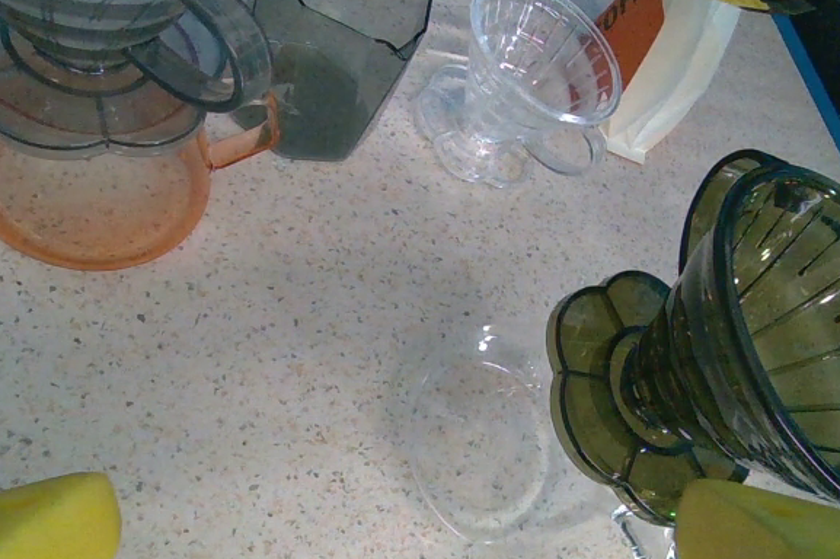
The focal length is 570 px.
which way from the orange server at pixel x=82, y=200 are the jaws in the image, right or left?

right

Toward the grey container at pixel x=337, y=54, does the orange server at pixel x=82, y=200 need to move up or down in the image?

up

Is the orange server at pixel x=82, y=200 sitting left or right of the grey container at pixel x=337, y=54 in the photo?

left

